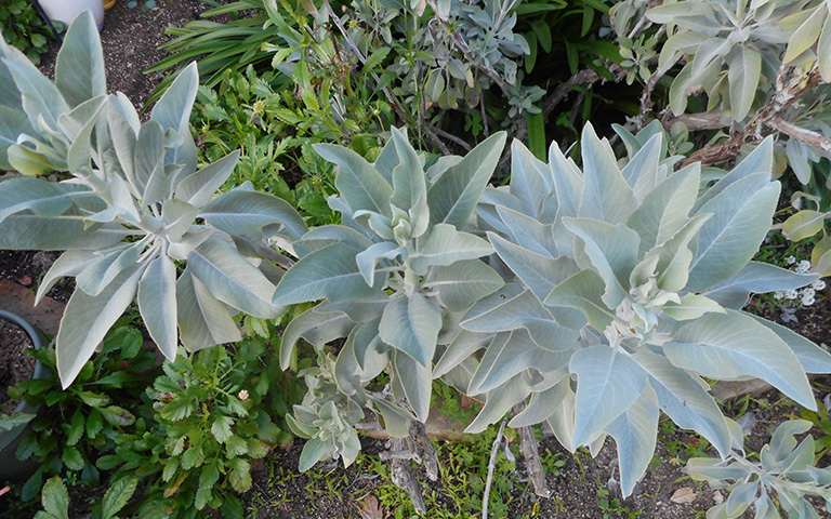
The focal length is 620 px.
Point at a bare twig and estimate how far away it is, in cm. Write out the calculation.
Pixel: (764, 119)
Edges: (682, 164), (820, 76)
Size in pixels = √((820 - 682)² + (164 - 76)²) = 164 px
Actual size ≈ 17.9 cm
Distance from the camera = focal length · actual size / size in pixels = 620 · 17.9 / 164 = 67.7 cm
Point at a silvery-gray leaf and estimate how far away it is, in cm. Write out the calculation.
Pixel: (739, 353)
Edges: (675, 331), (807, 380)
Size in pixels = √((807 - 675)² + (380 - 331)²) = 141 px
Actual size ≈ 8.2 cm
Distance from the camera = focal length · actual size / size in pixels = 620 · 8.2 / 141 = 36.1 cm
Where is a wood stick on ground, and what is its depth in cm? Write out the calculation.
Pixel: (405, 473)
Edges: (393, 438), (420, 515)
Size in pixels = √((420 - 393)² + (515 - 438)²) = 82 px
Actual size ≈ 10.2 cm
Distance from the camera = focal length · actual size / size in pixels = 620 · 10.2 / 82 = 77.1 cm
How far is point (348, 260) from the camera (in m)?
0.422
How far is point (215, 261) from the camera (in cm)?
44.1
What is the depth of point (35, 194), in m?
0.377
